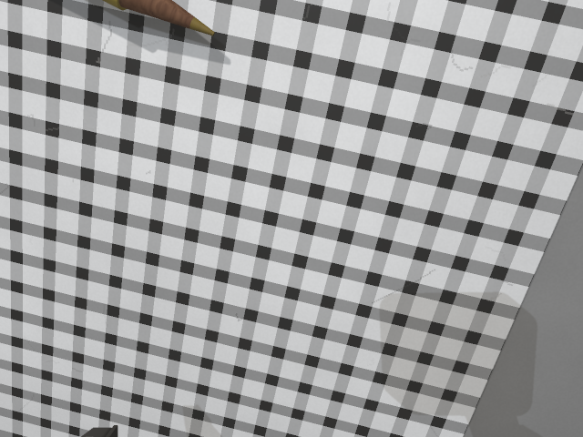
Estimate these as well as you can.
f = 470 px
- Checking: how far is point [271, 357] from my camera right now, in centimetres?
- 16.1 centimetres
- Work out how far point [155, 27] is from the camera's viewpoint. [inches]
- 5.1 inches
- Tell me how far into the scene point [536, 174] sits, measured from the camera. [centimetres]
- 13.0 centimetres
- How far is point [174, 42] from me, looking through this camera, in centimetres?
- 13.0 centimetres
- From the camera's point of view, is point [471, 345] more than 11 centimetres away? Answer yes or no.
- yes
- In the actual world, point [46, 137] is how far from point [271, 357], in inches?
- 3.9 inches
